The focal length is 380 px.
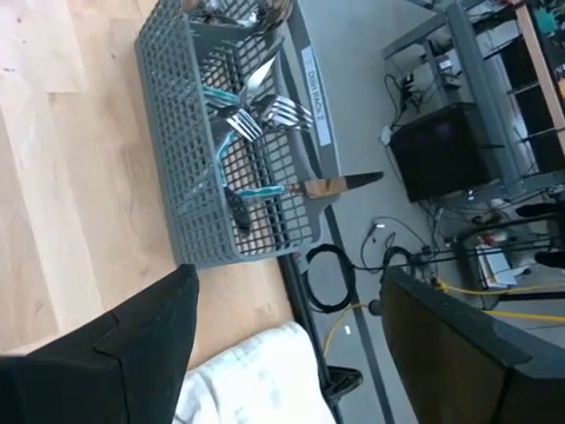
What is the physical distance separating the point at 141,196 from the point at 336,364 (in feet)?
4.929

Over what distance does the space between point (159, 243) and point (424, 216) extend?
232.2 centimetres

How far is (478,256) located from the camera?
2547mm

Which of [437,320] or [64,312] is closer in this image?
[437,320]

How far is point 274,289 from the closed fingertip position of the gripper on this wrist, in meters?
0.441

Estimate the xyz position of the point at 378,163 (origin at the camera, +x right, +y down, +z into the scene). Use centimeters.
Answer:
(56.6, -29.1, 231.4)

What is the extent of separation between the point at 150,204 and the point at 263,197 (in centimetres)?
13.9

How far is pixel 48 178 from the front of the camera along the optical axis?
14.77 inches

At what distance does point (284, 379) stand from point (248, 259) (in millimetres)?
203

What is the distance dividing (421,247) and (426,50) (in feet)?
4.323

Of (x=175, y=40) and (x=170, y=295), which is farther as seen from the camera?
(x=175, y=40)

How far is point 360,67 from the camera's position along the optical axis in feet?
8.027

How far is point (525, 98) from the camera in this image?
225.5 centimetres

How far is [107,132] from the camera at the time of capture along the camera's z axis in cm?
42.9

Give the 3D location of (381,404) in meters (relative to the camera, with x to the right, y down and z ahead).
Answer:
(0.473, 0.922, 1.844)

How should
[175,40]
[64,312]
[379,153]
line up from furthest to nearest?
[379,153]
[175,40]
[64,312]

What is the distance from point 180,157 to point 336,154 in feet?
0.561

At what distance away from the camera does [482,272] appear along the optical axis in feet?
8.329

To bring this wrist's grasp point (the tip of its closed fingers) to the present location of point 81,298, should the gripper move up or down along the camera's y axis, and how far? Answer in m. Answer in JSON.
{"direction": "down", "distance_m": 0.069}

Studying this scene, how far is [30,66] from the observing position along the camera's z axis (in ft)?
1.268

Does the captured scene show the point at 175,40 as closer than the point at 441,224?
Yes

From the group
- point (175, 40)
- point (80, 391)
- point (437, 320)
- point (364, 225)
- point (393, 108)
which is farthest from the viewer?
point (393, 108)

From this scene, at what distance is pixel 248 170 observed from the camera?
1.557 feet

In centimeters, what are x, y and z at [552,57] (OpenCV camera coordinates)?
(143.9, -82.9, 213.4)

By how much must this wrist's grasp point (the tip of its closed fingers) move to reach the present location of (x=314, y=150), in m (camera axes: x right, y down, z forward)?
(0.030, -0.083, 0.286)

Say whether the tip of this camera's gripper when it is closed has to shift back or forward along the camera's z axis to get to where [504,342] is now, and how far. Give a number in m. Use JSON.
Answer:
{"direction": "back", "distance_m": 0.042}

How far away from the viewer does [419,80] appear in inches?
107.88
